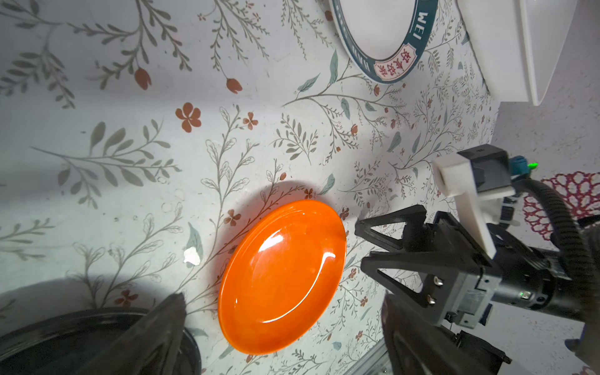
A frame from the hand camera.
Tell me how far into the scene the spot at pixel [437, 99] sits, measured from the camera. In centimeters, please. Number only. 33.0
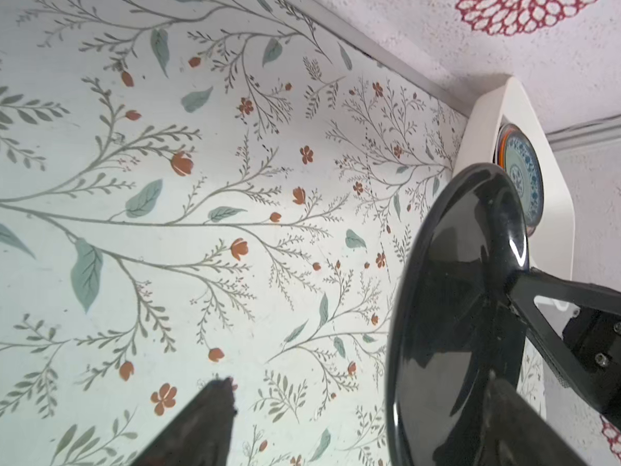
Tell me how far into the scene the spot at pixel [397, 393] sits, measured from the camera. In centimeters, please. Number only. 11.5
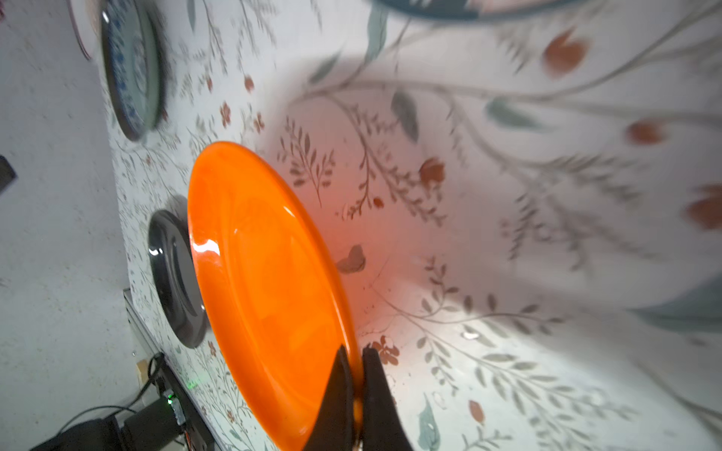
Tell me how far into the scene the spot at pixel [189, 114] sits, measured from the camera. In centimeters, please. Number only. 23.5
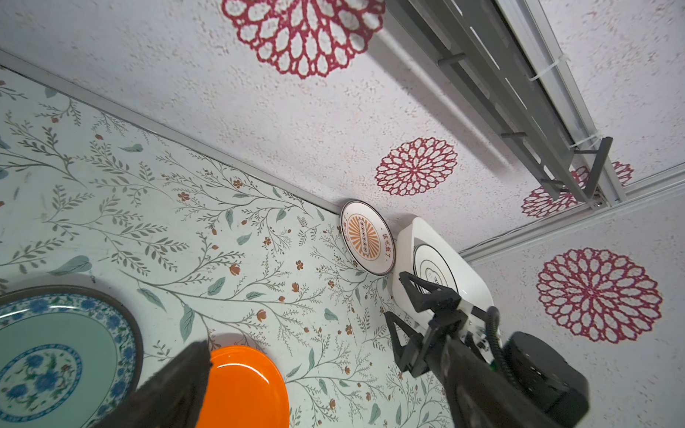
Tell me how far into the scene the spot at pixel [55, 377] sits, measured from the camera. In centimeters, please. Number only. 20.5
